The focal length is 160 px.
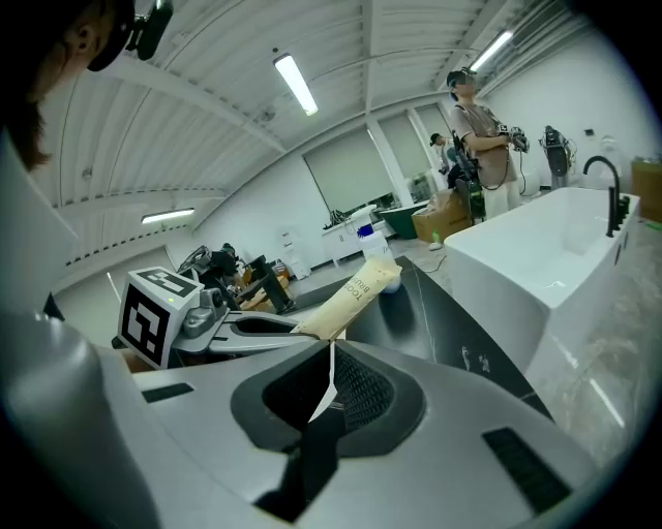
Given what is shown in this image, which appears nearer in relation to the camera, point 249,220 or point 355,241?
point 355,241

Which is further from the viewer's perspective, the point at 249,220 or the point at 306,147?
the point at 249,220

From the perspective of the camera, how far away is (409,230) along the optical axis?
2699mm

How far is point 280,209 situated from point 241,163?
1334 millimetres

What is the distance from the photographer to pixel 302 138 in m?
2.736

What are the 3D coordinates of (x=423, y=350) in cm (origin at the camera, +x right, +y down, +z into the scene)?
(11.1, 10.6, 16.1)

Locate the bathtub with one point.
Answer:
(539, 259)

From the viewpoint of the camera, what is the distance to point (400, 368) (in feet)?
0.220

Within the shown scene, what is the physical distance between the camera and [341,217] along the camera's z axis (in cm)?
291.5

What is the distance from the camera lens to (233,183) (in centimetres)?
320.8

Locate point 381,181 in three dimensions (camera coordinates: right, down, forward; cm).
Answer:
(108.6, -183.9, 316.6)

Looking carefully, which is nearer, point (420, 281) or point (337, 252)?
point (420, 281)

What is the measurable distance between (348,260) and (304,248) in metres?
1.120

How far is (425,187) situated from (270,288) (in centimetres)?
392.6

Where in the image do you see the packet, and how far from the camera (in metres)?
[352, 293], 0.167 metres

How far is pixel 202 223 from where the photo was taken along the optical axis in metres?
3.738

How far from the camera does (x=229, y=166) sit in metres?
2.551

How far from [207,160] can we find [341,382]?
11.354 ft

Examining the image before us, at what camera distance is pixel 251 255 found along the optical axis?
3.903 meters
